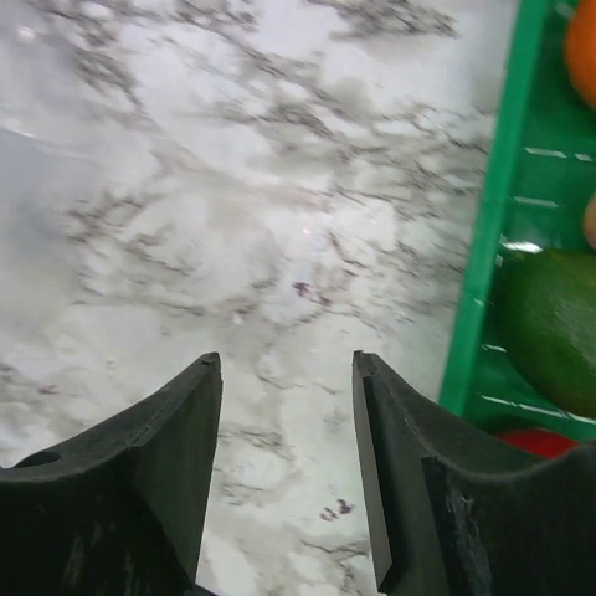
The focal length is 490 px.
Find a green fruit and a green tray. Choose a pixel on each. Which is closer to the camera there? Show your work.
Green fruit: at (586, 334), depth ≈ 20.5 cm
Green tray: at (554, 149), depth ≈ 26.2 cm
Comparison: 20.5 < 26.2
Closer to the camera: green fruit
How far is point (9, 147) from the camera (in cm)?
34.4
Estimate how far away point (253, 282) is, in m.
0.30
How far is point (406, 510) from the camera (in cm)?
7.6
